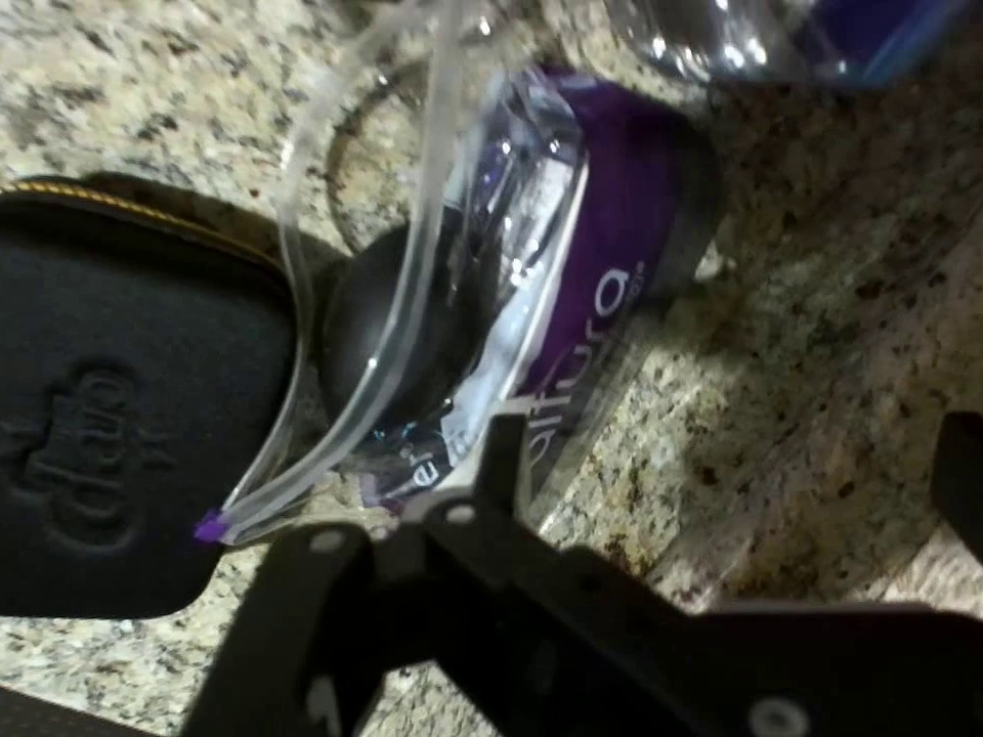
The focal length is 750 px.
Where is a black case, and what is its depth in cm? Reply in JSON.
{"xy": [117, 334], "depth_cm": 22.0}
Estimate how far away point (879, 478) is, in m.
0.275
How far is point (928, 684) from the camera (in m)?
0.084
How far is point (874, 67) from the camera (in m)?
0.203
